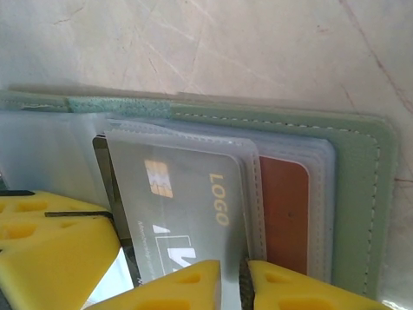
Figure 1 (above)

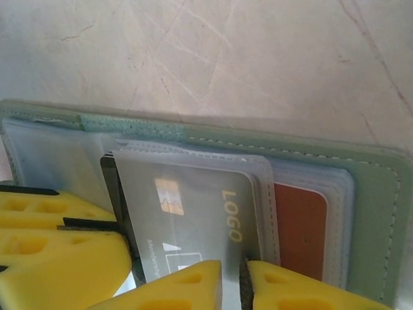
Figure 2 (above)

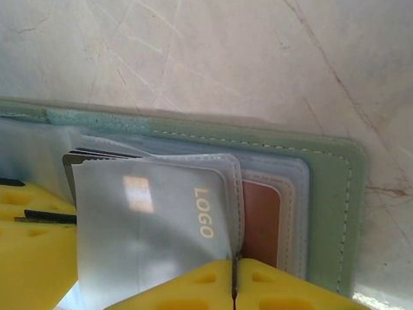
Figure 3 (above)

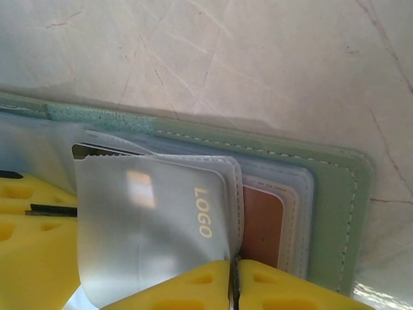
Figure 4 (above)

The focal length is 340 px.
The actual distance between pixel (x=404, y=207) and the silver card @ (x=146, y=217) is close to 0.067 metres.
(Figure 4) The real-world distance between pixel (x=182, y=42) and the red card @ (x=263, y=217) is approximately 0.048 metres.
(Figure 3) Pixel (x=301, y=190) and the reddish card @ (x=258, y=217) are 0.014 metres apart.
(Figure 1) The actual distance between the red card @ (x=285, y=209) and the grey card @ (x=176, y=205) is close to 0.032 metres.
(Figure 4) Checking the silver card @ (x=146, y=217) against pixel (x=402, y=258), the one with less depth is pixel (x=402, y=258).
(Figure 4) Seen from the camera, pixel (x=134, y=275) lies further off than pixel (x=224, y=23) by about 0.035 metres.
